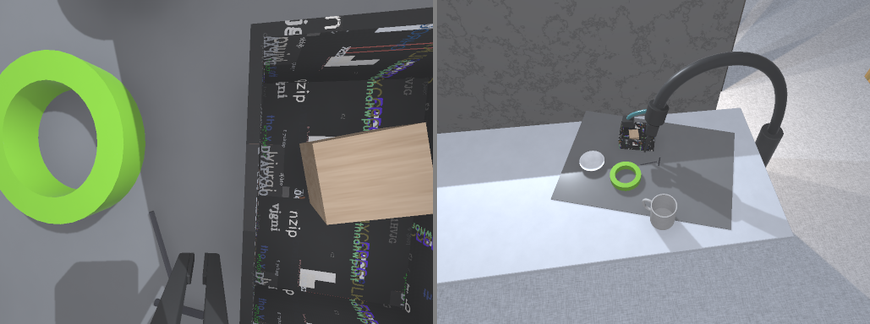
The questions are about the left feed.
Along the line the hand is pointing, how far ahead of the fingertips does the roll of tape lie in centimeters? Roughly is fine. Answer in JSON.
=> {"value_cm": 6}
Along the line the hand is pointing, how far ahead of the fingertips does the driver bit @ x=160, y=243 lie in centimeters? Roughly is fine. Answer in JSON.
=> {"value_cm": 3}
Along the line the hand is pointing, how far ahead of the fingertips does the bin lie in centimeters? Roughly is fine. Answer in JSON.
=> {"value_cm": 3}
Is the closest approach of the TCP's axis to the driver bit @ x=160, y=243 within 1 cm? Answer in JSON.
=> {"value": false}
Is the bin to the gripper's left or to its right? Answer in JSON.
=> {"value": "right"}
